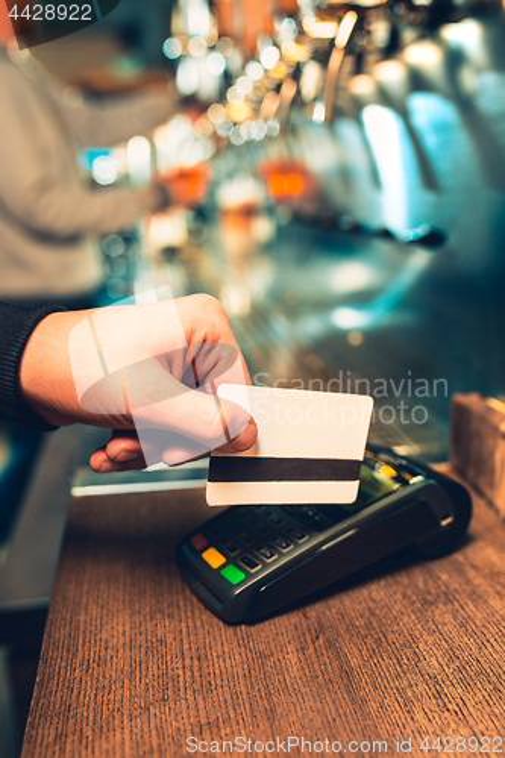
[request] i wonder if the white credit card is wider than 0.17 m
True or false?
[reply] False.
